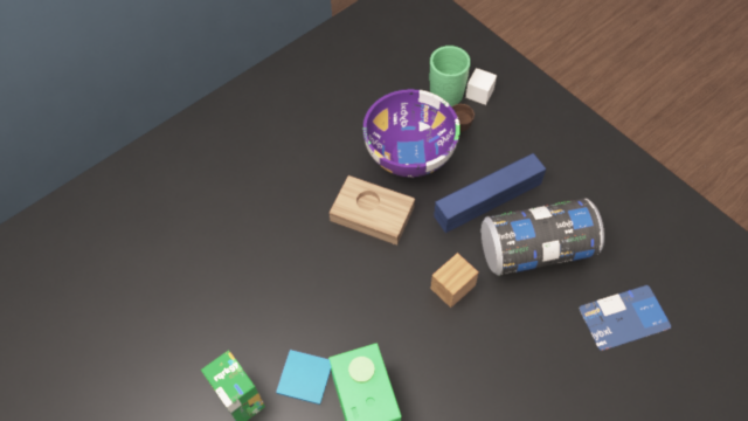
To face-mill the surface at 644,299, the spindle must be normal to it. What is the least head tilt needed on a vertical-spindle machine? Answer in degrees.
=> 0 deg
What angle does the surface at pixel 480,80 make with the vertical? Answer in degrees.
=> 89 deg
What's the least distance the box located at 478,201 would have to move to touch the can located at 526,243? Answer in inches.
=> 1 inch
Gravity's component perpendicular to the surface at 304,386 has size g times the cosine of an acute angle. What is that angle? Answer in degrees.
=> 0 deg
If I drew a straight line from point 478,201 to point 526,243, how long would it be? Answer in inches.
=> 3 inches
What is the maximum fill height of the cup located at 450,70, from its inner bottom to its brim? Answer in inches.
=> 2 inches
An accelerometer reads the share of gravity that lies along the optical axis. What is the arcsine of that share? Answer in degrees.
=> 60 deg
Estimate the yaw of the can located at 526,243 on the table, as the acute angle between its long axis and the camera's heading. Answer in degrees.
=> 79 deg
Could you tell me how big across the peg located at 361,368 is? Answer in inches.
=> 1 inch
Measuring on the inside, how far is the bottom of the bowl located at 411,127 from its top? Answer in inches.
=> 2 inches
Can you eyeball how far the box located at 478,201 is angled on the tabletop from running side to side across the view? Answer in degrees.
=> 29 deg
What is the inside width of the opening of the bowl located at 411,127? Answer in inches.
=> 4 inches
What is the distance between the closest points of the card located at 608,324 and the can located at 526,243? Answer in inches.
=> 2 inches
